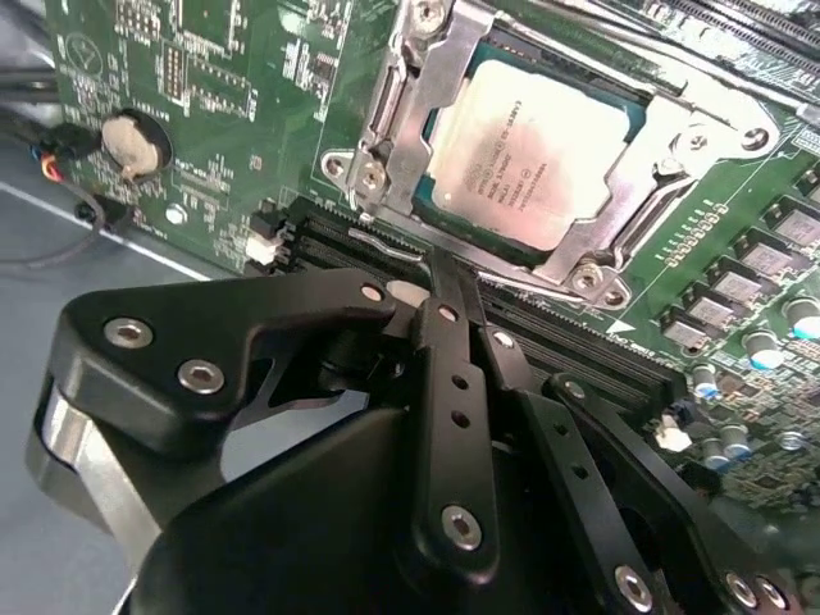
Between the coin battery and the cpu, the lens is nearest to the cpu.
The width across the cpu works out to 47 mm.
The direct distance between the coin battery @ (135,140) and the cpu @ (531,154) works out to 125 mm.
